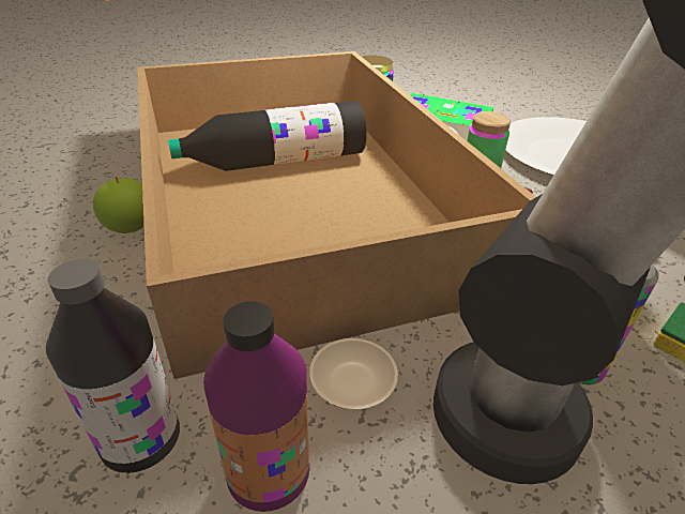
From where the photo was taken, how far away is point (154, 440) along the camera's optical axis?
0.391 metres

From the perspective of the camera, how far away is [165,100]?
88.2cm

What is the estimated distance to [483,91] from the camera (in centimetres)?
114.2

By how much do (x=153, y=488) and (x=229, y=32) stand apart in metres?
1.437

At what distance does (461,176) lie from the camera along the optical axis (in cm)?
64.4

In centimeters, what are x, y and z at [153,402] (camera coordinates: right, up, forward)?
(-14.4, -11.1, 37.3)

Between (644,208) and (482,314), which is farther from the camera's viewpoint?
(482,314)

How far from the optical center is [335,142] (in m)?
0.799

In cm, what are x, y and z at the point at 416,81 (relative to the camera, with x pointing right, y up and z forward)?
(18.0, 42.4, 118.5)

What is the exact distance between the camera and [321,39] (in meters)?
1.477

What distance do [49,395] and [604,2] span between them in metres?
2.397

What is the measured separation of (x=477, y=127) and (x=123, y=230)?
1.738ft

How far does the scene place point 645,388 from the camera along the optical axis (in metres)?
0.479

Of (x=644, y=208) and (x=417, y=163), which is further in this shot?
(x=417, y=163)

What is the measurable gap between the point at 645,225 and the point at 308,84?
0.792 m

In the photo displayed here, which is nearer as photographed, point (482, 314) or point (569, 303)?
point (569, 303)

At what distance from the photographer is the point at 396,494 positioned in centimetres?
39.1

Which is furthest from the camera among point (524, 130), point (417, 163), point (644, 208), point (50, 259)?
point (524, 130)

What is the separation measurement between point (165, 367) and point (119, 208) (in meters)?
0.241

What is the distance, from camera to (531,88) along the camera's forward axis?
1.168 meters

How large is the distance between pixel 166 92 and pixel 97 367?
681mm

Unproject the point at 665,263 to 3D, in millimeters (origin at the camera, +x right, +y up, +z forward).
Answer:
(420, -9, 637)

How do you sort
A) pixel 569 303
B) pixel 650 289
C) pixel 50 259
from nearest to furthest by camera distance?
1. pixel 569 303
2. pixel 650 289
3. pixel 50 259
